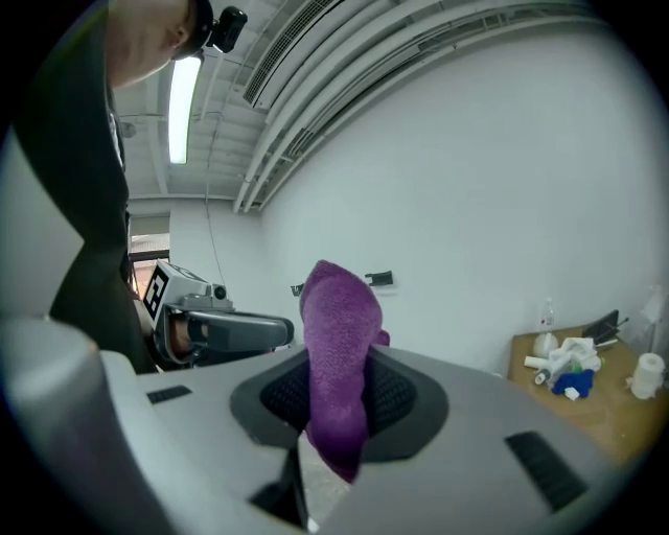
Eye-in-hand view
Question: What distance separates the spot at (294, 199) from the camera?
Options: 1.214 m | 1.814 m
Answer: 1.814 m

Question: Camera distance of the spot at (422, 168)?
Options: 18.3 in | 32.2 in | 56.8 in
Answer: 32.2 in

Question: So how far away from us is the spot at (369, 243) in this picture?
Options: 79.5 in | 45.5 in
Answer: 45.5 in

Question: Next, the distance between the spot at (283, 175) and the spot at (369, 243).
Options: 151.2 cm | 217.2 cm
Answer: 151.2 cm

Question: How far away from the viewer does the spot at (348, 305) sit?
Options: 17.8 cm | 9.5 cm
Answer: 9.5 cm

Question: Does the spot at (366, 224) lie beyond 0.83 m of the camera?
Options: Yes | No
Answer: Yes

